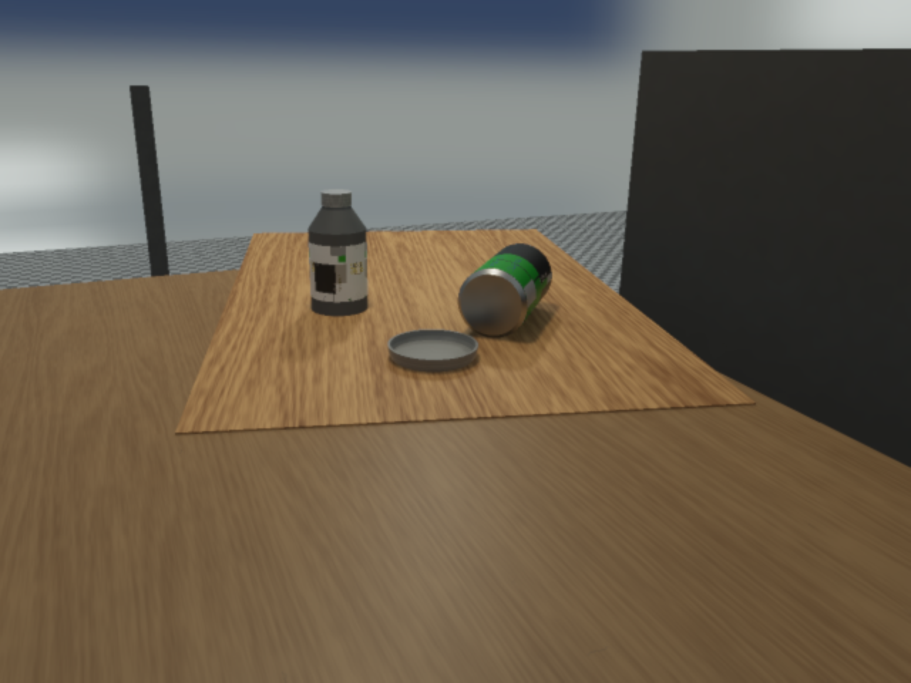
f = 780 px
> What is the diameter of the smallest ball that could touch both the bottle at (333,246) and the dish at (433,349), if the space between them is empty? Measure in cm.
~10.2 cm
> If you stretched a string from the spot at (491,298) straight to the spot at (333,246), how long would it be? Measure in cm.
~16.5 cm
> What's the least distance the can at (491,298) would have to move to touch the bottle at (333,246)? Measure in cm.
~10.9 cm
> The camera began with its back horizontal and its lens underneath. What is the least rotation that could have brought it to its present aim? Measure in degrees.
~70 deg
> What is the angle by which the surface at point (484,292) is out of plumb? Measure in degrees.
~0 deg
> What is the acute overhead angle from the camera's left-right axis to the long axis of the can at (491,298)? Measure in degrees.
~72 deg
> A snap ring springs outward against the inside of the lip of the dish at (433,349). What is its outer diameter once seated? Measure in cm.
~7.4 cm
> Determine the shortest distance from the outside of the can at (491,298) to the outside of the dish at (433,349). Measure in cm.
~2.4 cm
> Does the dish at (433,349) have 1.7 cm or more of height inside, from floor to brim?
Nope
